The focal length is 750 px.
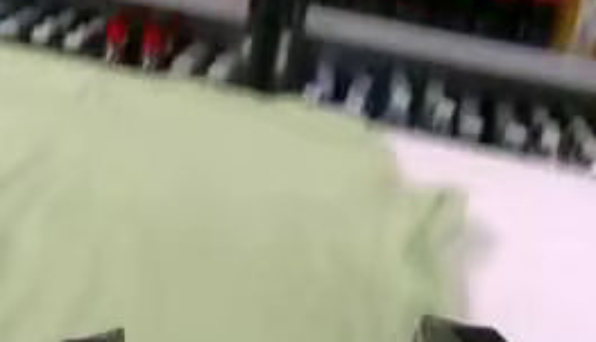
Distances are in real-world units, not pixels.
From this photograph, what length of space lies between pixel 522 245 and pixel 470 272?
43mm

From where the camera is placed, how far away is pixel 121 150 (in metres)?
0.418

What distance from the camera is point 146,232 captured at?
359 mm

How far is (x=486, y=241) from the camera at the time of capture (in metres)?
0.397

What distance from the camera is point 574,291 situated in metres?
0.372

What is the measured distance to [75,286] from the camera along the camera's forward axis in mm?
321

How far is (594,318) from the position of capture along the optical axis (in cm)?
35.6

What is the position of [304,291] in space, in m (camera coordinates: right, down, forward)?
(0.003, 0.054, 0.342)

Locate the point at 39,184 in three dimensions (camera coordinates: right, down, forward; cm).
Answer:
(-13.3, 0.7, 37.9)

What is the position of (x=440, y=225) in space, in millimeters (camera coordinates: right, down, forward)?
(75, 29, 404)

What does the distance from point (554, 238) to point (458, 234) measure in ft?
0.178

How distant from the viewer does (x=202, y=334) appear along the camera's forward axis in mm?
309

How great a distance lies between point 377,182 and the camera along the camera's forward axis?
43.0 centimetres

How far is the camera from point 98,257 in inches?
13.36
